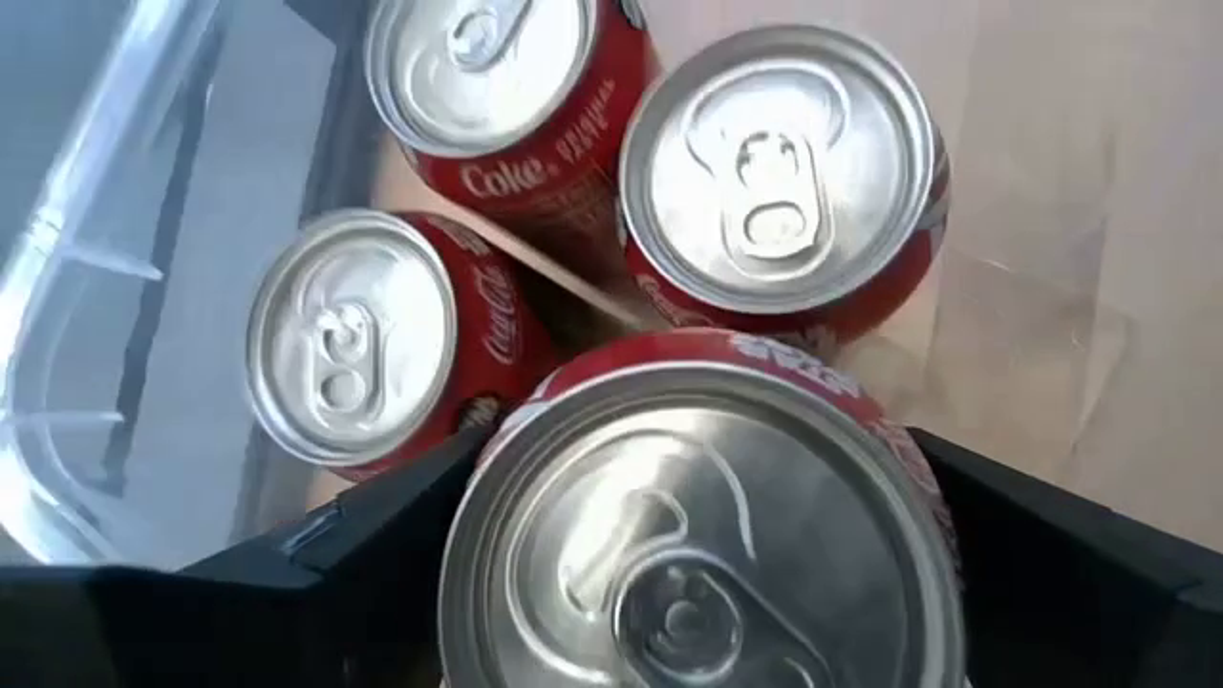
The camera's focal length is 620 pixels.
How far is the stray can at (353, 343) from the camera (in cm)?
14.1
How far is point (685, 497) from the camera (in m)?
0.077
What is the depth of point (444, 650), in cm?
7.8
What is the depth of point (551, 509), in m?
0.080
